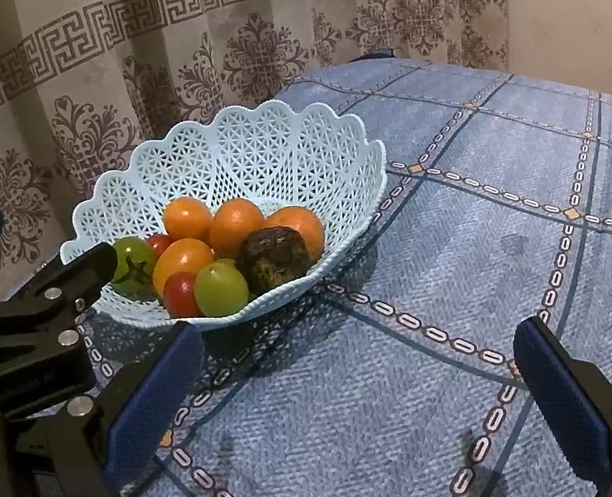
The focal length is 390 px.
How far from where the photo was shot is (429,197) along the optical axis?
0.268 metres

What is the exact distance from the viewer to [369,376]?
0.599 feet

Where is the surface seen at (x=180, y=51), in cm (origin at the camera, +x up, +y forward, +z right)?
(20.3, 35.9, -13.9)

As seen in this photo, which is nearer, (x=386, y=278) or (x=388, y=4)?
(x=386, y=278)

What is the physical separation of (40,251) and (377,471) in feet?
1.405

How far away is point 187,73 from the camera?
37.4 centimetres

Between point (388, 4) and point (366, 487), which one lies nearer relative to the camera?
point (366, 487)

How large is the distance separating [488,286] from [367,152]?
0.370 feet

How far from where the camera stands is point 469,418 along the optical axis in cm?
15.3

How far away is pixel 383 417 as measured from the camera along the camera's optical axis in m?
0.165

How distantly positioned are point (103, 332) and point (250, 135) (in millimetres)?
196

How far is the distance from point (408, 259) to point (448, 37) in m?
0.653

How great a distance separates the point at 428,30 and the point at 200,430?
2.477 ft

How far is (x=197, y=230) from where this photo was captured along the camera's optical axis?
0.254 meters

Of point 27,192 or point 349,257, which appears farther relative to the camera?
point 27,192

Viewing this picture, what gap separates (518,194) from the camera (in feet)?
0.832

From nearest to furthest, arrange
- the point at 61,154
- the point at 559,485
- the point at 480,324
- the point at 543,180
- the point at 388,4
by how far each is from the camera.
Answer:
1. the point at 559,485
2. the point at 480,324
3. the point at 543,180
4. the point at 61,154
5. the point at 388,4

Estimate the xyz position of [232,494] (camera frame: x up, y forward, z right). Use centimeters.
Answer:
(-11.2, 14.9, -3.7)

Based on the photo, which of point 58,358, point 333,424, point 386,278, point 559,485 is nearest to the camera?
point 58,358

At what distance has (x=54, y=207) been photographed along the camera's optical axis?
15.23 inches

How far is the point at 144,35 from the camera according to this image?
0.363 metres

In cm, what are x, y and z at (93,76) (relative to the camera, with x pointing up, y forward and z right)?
(15.0, 29.3, -20.1)

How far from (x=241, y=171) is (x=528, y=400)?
0.267 meters
